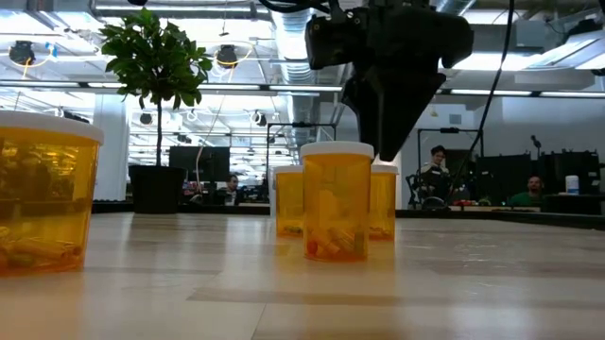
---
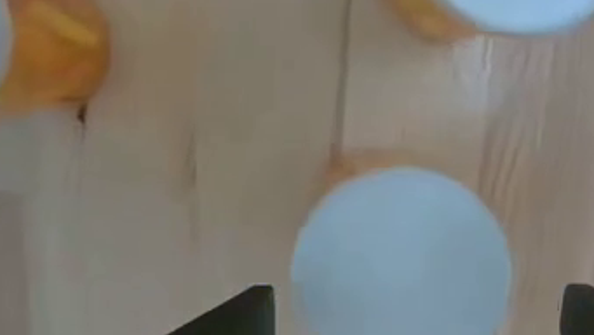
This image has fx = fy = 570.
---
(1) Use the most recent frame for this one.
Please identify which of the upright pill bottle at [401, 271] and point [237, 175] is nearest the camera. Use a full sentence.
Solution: Of the two, the upright pill bottle at [401, 271] and point [237, 175], the one nearest the camera is the upright pill bottle at [401, 271].
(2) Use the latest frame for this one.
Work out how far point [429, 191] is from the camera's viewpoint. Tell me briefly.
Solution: The range from the camera to point [429, 191] is 0.109 m.
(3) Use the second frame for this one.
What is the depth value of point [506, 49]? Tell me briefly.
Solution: The camera's distance to point [506, 49] comes out to 0.168 m.
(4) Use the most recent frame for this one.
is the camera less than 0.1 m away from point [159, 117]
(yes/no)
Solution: no
